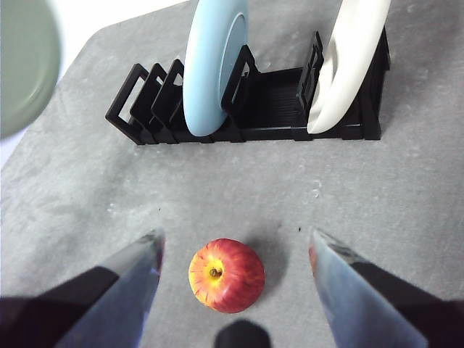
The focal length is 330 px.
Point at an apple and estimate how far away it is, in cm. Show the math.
Pixel: (226, 271)
Edges: (192, 258), (260, 292)
Apparent span = √((260 - 192)² + (292 - 258)²) = 76 px
Actual span ≈ 7.5 cm
Depth = focal length × actual span / apparent span = 330 × 7.5 / 76 = 32.6 cm
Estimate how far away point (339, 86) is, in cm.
27.3
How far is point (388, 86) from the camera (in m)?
0.400
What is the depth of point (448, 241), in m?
0.291
